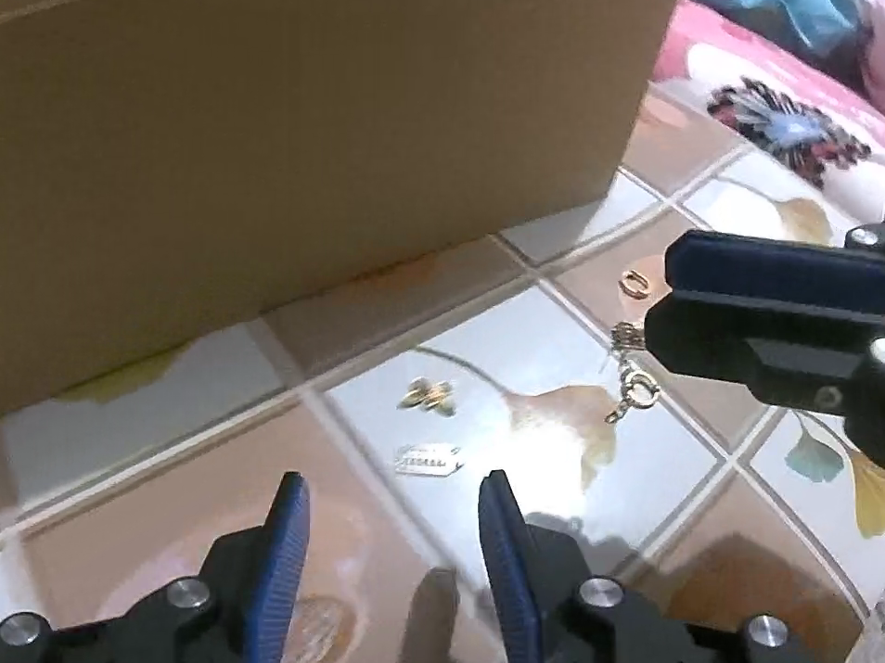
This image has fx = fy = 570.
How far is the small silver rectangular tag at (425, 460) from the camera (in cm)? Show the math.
True size ~ 1.9 cm
Edges: (394, 460), (464, 460)
Apparent size = 464 - 394 = 70 px
Distance = focal length * true size / apparent size = 570 * 1.9 / 70 = 15.5 cm
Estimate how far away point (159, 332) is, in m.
0.16
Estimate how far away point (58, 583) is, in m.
0.12
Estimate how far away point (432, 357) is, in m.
0.18
